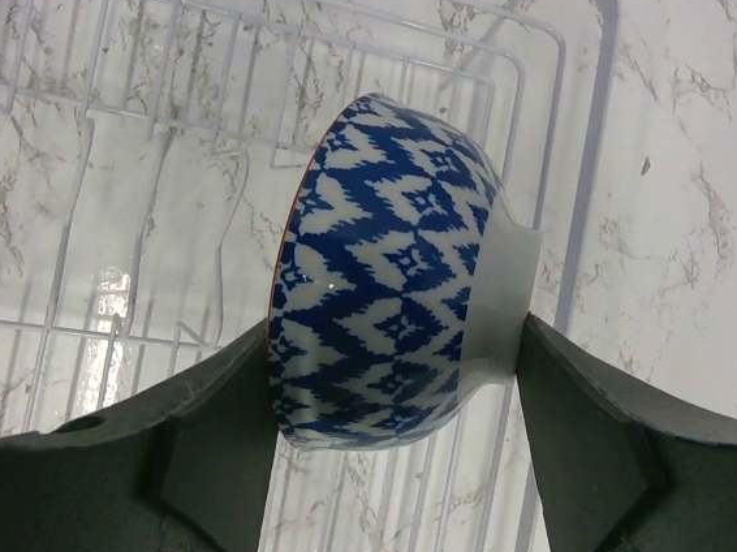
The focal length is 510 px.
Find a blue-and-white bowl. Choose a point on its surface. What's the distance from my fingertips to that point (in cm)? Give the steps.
Where the fingertips would meet: at (401, 326), depth ≈ 14.9 cm
Blue-and-white bowl: at (384, 292), depth ≈ 11.1 cm
Forward = object depth - fingertip depth = 11.1 - 14.9 = -3.8 cm
Right of the fingertips ≈ -0.3 cm
Down from the fingertips ≈ -1.3 cm
Straight-line distance = √(forward² + right² + down²) = √((-3.8)² + (-0.3)² + (-1.3)²) = 4.0 cm
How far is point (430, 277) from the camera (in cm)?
11.4
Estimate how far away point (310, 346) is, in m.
0.112
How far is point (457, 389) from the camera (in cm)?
12.9
